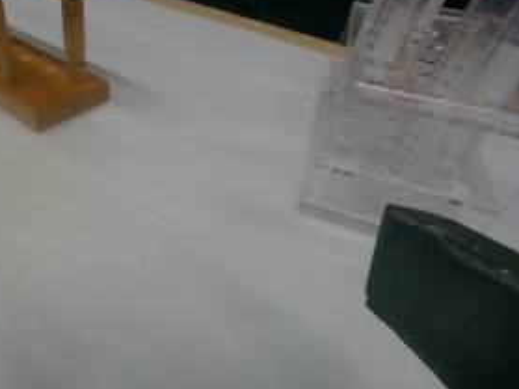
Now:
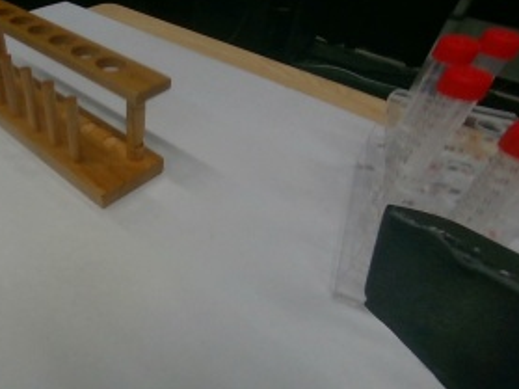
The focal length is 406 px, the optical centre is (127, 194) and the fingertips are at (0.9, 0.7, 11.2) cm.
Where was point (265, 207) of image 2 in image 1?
[221, 130]
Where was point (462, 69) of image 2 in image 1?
out of view
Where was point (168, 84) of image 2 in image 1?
out of view
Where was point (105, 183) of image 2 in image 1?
[40, 103]
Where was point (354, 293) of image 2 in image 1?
[320, 203]
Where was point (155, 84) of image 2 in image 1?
out of view
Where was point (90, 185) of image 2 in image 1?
[23, 106]
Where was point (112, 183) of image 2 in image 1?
[48, 103]
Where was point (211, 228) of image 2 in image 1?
[161, 149]
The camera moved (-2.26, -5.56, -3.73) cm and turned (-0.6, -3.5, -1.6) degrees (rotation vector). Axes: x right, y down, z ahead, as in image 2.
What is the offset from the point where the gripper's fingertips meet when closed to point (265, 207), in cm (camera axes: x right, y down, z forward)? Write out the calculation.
Same point in image 1: (221, 130)
Lens distortion: small
Corrected for the turn = (221, 130) rotated by (0.6, 3.5, 1.6) degrees = (250, 128)
Shift in y = 128 - 207 = -79 px
Pixels from centre = 128 - 194 = -66 px
Depth = (focal length × move down - pixels from centre × move ahead) / shift = (406 × (-5.56) - (-66) × (-3.73)) / (-79) = (-2257.36 - 246.18) / (-79) = -2503.54 / (-79) = 31.7 cm
Right of the camera = (x - centre x) × depth / focal length = (265 - 127) × 31.7 / 406 = 10.8 cm
Down from the camera = (y - centre y) × depth / focal length = (207 - 194) × 31.7 / 406 = 1.0 cm
From the fingertips = (right, down, depth) - fingertips = (10.8, 1.0, 31.7) - (0.9, 0.7, 11.2) = (9.9, 0.3, 20.5) cm
Between the fingers? no
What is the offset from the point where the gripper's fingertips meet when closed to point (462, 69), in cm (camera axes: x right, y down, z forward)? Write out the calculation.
Same point in image 1: out of view, so can't triangulate
Estimated depth ≈ 20.8 cm
Right of the camera ≈ 17.3 cm
Down from the camera ≈ -6.5 cm
From the fingertips = (right, down, depth) - fingertips = (17.3, -6.5, 20.8) - (0.9, 0.7, 11.2) = (16.4, -7.2, 9.6) cm
Between the fingers? no
